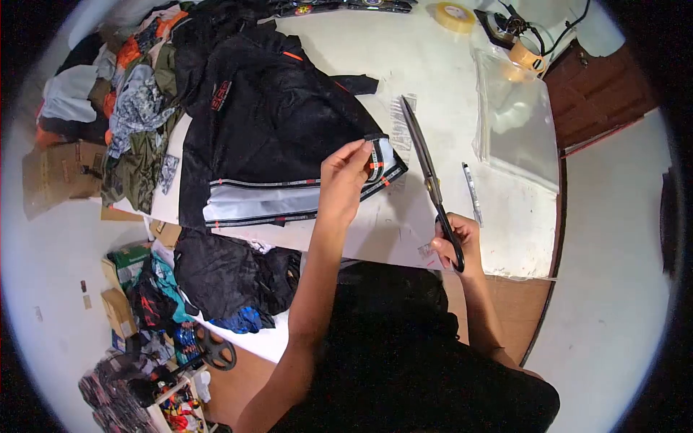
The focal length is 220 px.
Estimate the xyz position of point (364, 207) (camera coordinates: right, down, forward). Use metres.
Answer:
(0.052, -0.035, 0.445)

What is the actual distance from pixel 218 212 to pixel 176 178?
21.1cm

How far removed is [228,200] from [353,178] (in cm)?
31.4

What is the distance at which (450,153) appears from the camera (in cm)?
41.8

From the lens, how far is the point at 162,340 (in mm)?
1174

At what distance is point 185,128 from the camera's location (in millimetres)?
492

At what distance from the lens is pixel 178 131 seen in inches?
19.99

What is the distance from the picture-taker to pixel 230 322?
1144 millimetres

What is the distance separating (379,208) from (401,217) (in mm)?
47

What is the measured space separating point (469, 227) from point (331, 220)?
19.8 centimetres

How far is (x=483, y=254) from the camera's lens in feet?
1.31

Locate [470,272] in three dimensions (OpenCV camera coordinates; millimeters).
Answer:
(192, 71, 277)

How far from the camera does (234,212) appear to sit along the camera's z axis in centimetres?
46.2

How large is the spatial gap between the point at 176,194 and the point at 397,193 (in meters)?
0.58

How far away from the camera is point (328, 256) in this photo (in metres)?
0.33

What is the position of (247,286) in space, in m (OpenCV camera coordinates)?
(-0.514, 0.350, 1.148)

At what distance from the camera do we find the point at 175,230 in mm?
1144

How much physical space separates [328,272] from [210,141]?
0.45 m
